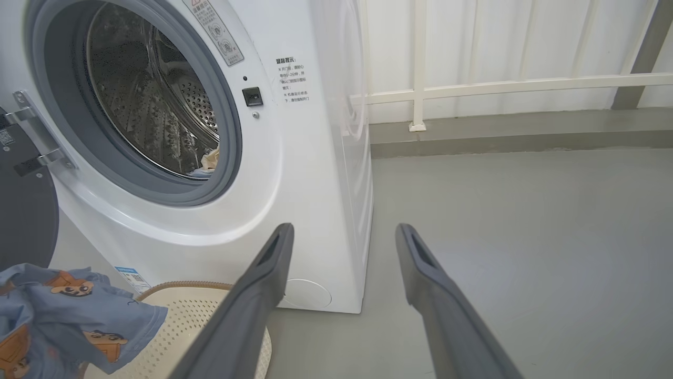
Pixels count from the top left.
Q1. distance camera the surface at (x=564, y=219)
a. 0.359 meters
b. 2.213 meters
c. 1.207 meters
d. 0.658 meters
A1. d.

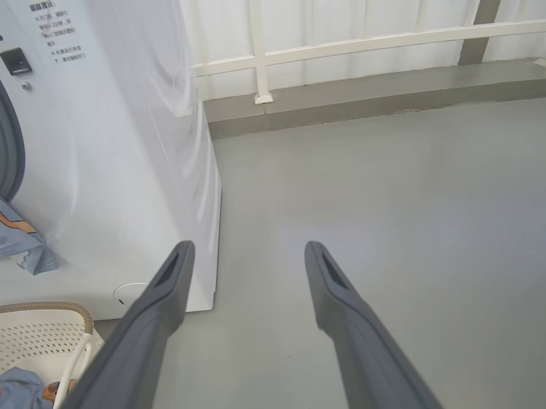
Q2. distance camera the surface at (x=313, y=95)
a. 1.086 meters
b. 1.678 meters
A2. a.

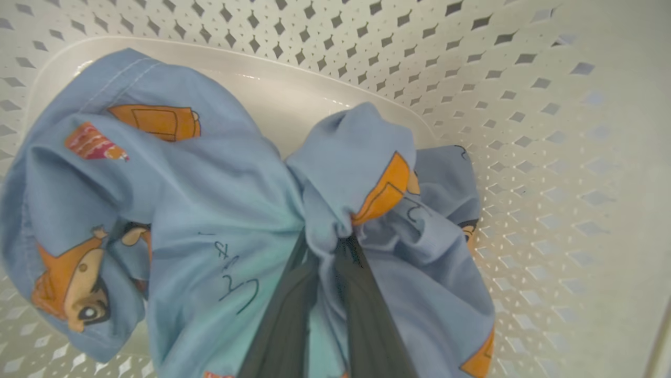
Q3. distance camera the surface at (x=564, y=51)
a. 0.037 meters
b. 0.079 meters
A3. b.

